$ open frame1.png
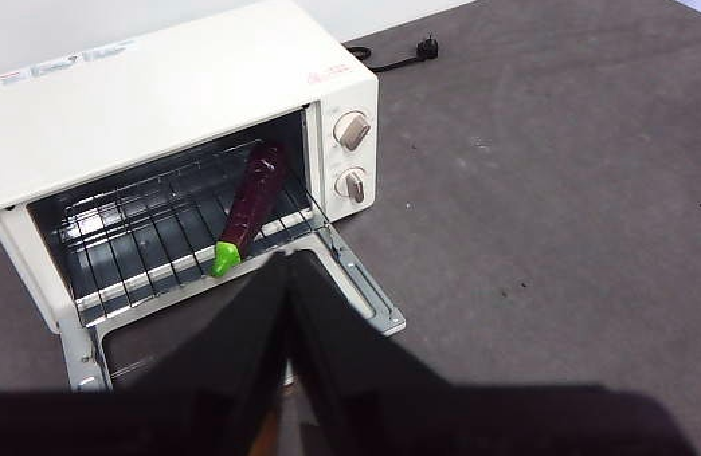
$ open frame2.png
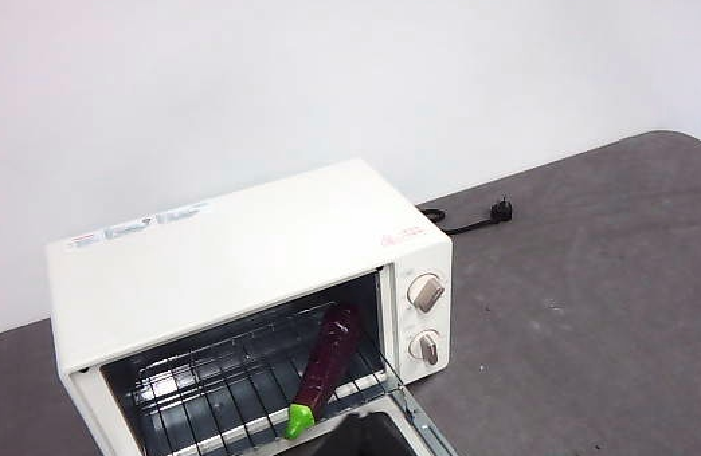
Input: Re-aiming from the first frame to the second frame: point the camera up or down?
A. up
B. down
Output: A. up
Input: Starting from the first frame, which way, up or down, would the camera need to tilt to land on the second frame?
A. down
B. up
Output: B. up
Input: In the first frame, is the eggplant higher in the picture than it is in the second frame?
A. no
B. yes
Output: B. yes
